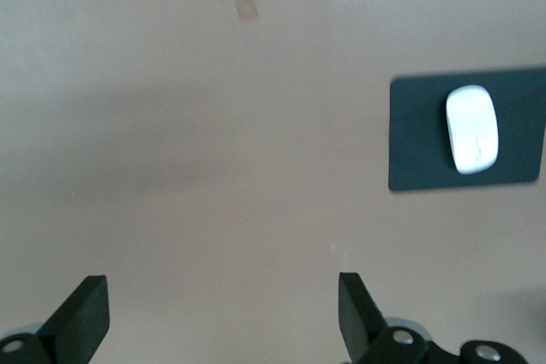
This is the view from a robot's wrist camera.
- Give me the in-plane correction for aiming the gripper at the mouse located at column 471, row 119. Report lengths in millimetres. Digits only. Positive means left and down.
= -291, -51
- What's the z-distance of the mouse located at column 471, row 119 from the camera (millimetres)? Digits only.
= 492
